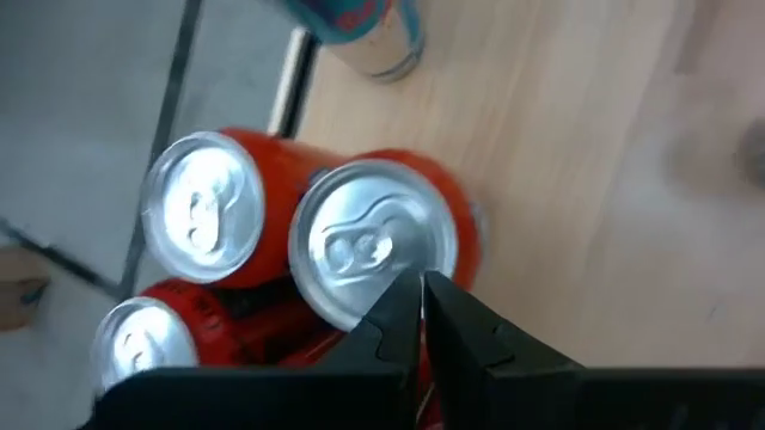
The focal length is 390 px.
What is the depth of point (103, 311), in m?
1.551
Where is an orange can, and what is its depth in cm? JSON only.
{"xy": [230, 178], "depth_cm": 13.7}
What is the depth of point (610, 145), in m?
0.206
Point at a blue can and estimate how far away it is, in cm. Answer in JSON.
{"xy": [367, 30], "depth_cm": 17.6}
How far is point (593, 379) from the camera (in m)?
0.034
